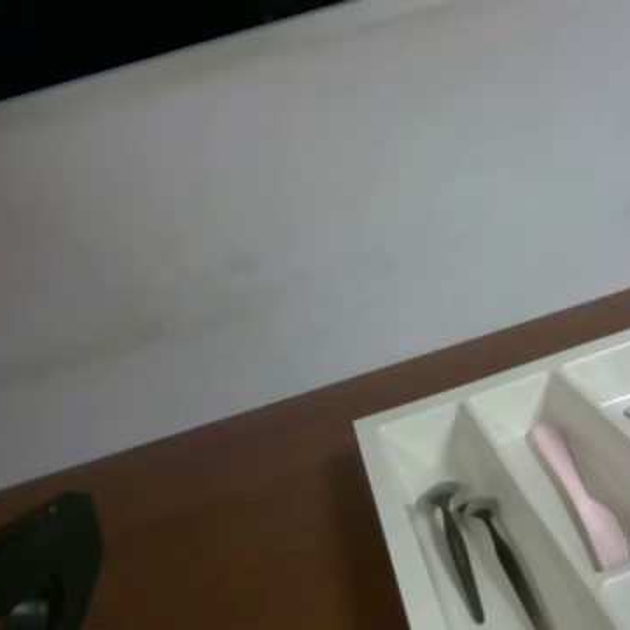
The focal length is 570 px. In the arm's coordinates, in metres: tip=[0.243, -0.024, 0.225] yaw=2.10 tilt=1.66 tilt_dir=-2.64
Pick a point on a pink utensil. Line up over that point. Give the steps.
Pink utensil: at (581, 490)
Spot straight below the gripper: below the image
Gap right in the image ≈ 0.095 m
Gap up in the image ≈ 0.254 m
Image right, in the arm's axes = (cos(yaw), sin(yaw)) = (cos(2.10), sin(2.10)) = (-0.505, 0.863)
Image up, in the arm's axes = (-sin(yaw), cos(yaw)) = (-0.863, -0.505)
Move = gap right × image right + gap up × image up = 0.095 × (-0.505, 0.863) + 0.254 × (-0.863, -0.505) = (-0.267, -0.046) m
New position = tip + move = (0.243, -0.024) + (-0.267, -0.046) = (-0.024, -0.070) m
Length of the move = √((-0.267)² + (-0.046)²) = 0.271 m
Lined up before the move (within 0.02 m)? 0.271 ≥ 0.02, so no
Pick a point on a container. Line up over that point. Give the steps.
Container: at (406, 438)
Spot straight below the gripper: below the image
Gap right in the image ≈ -0.022 m
Gap up in the image ≈ 0.325 m
Image right, in the arm's axes = (cos(yaw), sin(yaw)) = (cos(2.10), sin(2.10)) = (-0.505, 0.863)
Image up, in the arm's axes = (-sin(yaw), cos(yaw)) = (-0.863, -0.505)
Move = gap right × image right + gap up × image up = -0.022 × (-0.505, 0.863) + 0.325 × (-0.863, -0.505) = (-0.269, -0.183) m
New position = tip + move = (0.243, -0.024) + (-0.269, -0.183) = (-0.026, -0.207) m
Length of the move = √((-0.269)² + (-0.183)²) = 0.325 m
Lined up before the move (within 0.02 m)? 0.325 ≥ 0.02, so no
